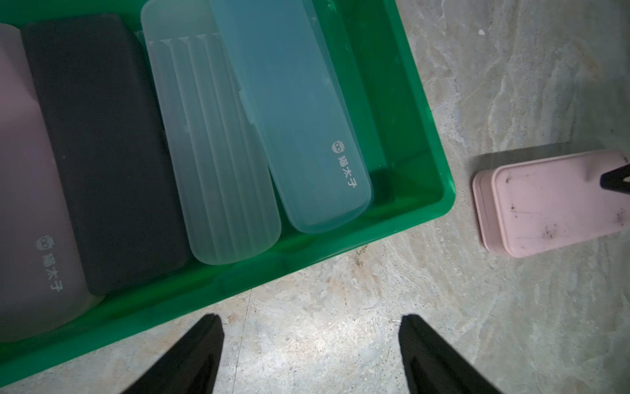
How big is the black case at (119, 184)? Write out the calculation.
Actual span: about 19.6 cm
Edge pixels: (75, 17), (145, 280)
Span in the image = sqrt((145 - 75)^2 + (280 - 17)^2) = 272 px
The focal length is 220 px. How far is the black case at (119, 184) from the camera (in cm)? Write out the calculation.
Depth = focal length * actual span / span in the image = 220 * 19.6 / 272 = 15.9 cm
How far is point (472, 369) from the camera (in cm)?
6.5
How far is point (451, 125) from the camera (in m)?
0.26
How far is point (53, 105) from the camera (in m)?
0.16
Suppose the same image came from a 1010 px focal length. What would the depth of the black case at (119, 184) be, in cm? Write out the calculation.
Depth = focal length * actual span / span in the image = 1010 * 19.6 / 272 = 72.8 cm
